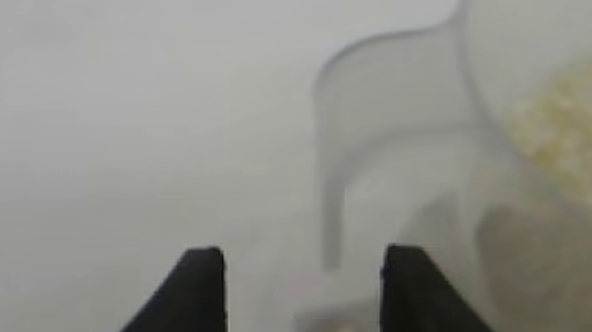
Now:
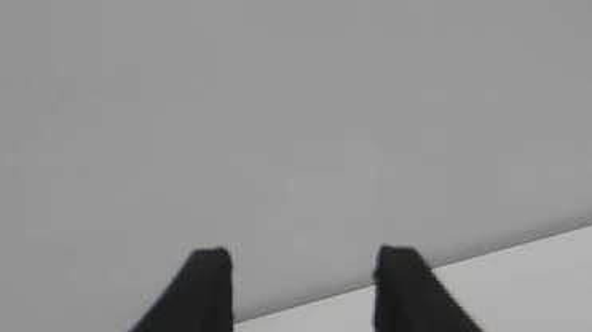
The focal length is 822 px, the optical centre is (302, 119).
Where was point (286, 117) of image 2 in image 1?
out of view
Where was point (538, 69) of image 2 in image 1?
out of view
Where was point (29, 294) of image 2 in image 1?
out of view
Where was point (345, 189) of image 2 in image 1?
out of view
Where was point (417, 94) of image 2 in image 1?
out of view
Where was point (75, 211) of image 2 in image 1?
out of view
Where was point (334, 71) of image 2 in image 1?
out of view
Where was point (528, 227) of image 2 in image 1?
out of view
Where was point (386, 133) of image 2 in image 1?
out of view
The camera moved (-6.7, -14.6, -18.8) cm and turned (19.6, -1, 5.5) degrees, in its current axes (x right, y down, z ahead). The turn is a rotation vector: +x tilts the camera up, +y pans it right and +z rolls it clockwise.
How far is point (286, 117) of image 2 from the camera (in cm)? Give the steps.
Match in image 1: out of view, so can't triangulate
Estimated depth ≈ 49.0 cm
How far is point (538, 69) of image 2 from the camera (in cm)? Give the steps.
Match in image 1: out of view, so can't triangulate
Estimated depth ≈ 50.8 cm
